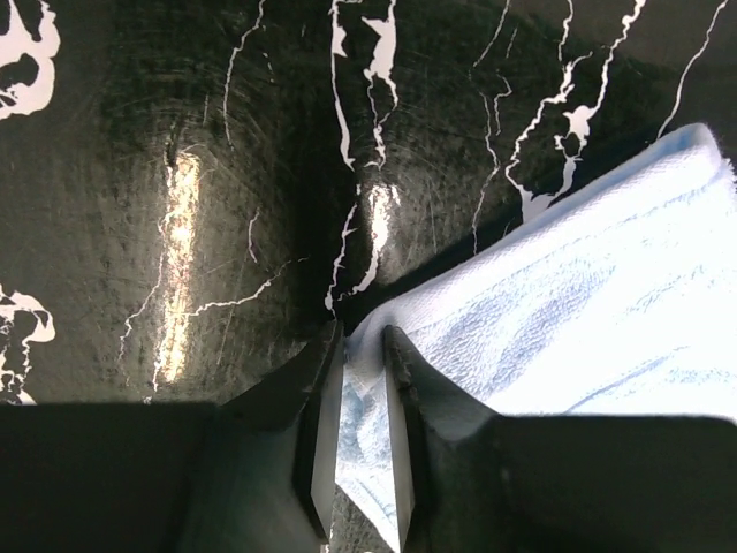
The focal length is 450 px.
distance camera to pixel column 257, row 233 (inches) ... 5
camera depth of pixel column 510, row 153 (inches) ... 5
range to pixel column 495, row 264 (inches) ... 6
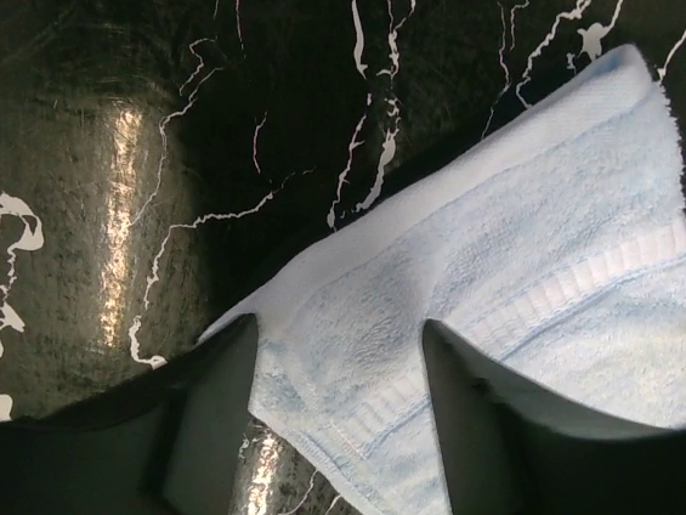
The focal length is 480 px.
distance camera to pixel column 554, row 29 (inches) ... 6
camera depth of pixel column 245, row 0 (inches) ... 5
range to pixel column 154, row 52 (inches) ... 5
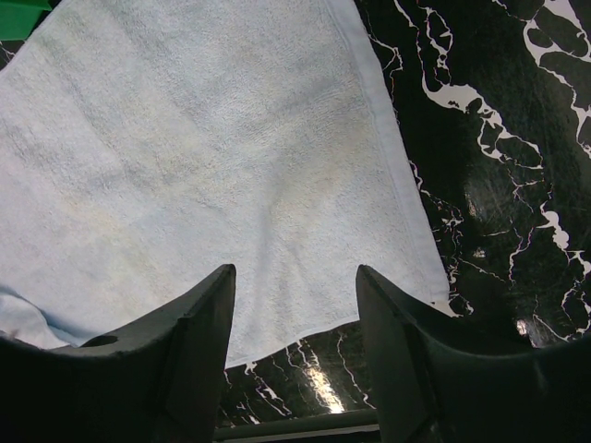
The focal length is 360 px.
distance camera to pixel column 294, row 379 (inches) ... 14
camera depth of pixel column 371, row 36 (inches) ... 8
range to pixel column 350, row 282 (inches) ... 11
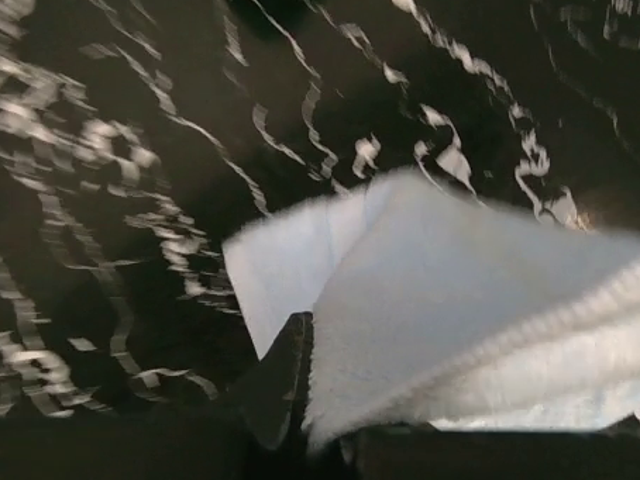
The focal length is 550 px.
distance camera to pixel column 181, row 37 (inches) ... 13
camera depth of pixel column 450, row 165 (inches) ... 12
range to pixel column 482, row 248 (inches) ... 11
